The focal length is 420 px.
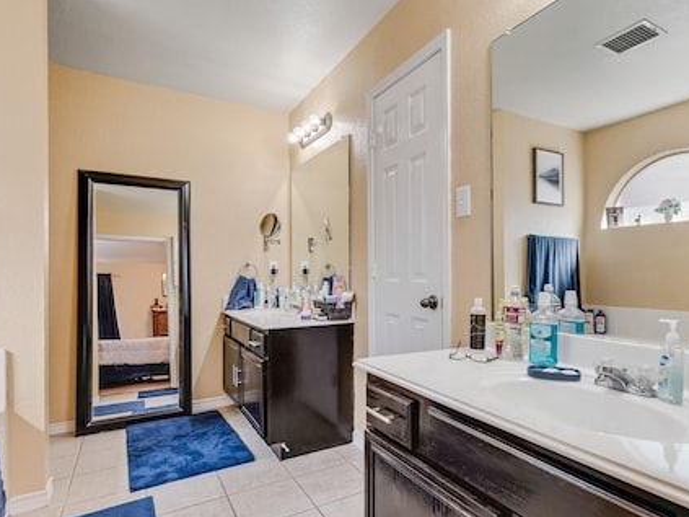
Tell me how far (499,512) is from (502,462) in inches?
4.4

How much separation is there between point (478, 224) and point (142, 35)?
2498 mm

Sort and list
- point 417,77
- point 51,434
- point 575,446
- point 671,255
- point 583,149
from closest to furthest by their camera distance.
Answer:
point 575,446, point 671,255, point 583,149, point 417,77, point 51,434

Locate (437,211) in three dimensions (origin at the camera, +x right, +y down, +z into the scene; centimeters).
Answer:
(47, -23, 203)

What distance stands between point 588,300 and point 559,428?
0.68 metres

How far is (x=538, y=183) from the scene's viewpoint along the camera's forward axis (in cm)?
147

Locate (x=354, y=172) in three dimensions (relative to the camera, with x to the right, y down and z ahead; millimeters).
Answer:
(91, -576, 2864)

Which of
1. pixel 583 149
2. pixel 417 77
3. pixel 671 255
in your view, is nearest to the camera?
pixel 671 255

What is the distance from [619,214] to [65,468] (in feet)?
10.4

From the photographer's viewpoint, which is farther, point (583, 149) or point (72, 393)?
point (72, 393)

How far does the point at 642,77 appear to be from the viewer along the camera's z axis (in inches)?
45.8

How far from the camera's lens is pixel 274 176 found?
403cm

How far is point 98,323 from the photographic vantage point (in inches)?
132

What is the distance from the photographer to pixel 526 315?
56.3 inches

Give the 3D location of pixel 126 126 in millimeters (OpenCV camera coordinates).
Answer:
(-1640, -1013, 3542)

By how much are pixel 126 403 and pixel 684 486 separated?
367 centimetres

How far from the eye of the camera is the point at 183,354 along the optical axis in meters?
3.59

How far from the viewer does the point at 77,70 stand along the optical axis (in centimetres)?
341

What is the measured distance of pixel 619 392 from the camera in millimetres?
1020

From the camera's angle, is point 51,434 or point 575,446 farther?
point 51,434

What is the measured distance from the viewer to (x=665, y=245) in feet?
3.60

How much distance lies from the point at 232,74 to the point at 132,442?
2705 millimetres

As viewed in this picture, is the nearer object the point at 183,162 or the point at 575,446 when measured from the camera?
the point at 575,446
